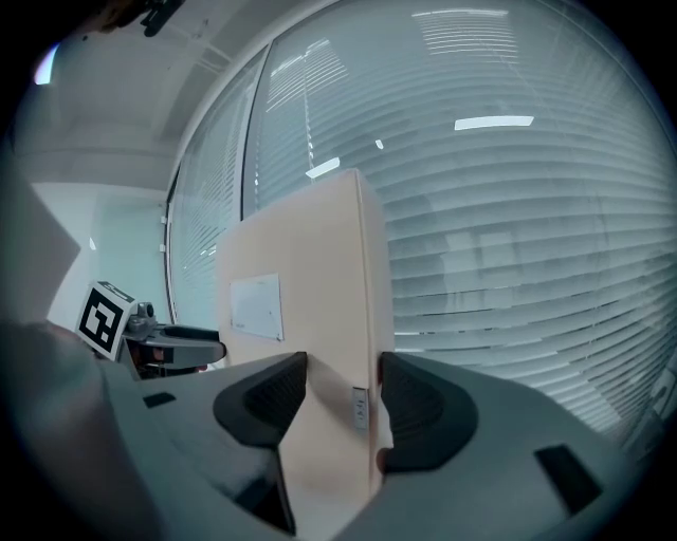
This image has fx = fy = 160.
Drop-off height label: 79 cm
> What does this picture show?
A gripper with dark fingertips is at the edge of a pale cream, box-like object in front of a window with blinds.
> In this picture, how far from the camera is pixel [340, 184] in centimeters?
I'd estimate 9.0 centimetres.
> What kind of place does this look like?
It looks like an indoor room with glass panels and horizontal blinds.
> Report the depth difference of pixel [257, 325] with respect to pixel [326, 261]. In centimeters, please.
Pixel [257, 325] is 2.3 centimetres farther back.
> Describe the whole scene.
A wide-angle camera looks past two grey gripper jaws with dark tips at a tall, pale cream object with a white label on its front. Another gripper-like device with a black-and-white square marker is on the left. Behind them are large glass panels with horizontal blinds, and bright lights are reflected in the glass.
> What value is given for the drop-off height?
The drop-off height is 79 cm.
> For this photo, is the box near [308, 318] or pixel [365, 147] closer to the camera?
The box near [308, 318] is nearer.
